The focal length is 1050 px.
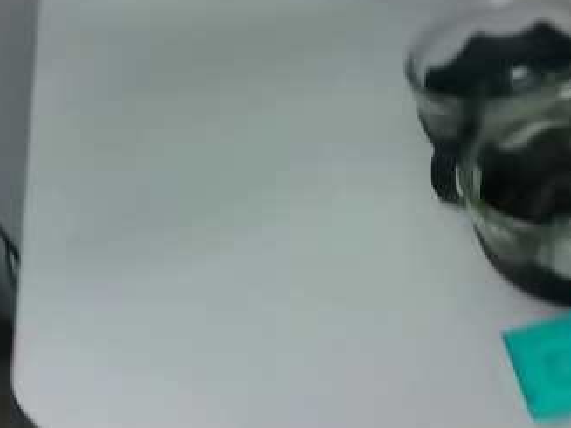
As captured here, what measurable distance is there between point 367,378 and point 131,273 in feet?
0.438

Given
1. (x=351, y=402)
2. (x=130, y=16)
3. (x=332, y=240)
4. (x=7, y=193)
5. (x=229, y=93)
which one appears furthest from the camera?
(x=7, y=193)

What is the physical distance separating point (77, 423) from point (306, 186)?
0.145 m

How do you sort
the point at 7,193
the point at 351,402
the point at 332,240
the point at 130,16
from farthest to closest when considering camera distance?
the point at 7,193
the point at 130,16
the point at 332,240
the point at 351,402

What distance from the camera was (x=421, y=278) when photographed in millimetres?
417

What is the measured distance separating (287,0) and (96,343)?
0.787ft

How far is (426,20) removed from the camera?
21.04 inches

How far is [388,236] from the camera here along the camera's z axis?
0.438 meters

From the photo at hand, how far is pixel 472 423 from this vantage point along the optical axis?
1.198ft

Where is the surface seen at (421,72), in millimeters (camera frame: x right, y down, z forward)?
(62, -65, 494)

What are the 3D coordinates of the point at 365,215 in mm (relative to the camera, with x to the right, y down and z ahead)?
(34, 1, 452)

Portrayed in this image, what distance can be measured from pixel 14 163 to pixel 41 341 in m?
0.360

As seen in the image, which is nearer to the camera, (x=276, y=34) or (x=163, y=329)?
(x=163, y=329)

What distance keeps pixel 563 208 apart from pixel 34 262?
9.72 inches

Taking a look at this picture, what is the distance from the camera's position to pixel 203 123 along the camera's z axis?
0.539 m

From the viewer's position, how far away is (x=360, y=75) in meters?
0.521

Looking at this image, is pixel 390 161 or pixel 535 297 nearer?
pixel 535 297

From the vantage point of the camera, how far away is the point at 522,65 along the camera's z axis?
457 millimetres

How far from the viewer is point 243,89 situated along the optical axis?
1.794 feet

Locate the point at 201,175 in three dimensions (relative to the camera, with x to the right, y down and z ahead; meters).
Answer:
(-0.040, -0.018, 0.508)

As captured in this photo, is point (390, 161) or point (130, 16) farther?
point (130, 16)

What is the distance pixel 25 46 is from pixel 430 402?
46.3 centimetres

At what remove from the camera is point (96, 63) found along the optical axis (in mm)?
619
